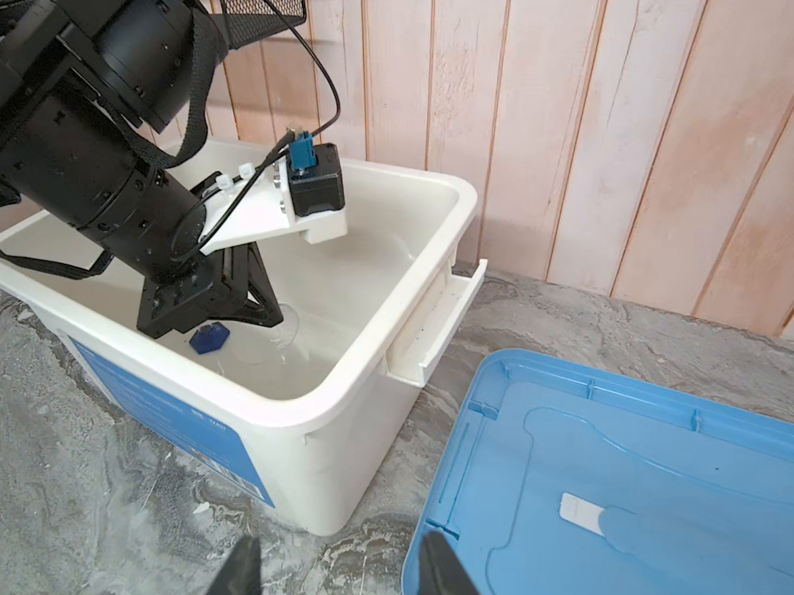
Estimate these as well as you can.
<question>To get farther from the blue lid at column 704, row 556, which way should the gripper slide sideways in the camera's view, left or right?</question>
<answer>Left.</answer>
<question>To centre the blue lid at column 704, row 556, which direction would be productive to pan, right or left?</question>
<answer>Right.</answer>
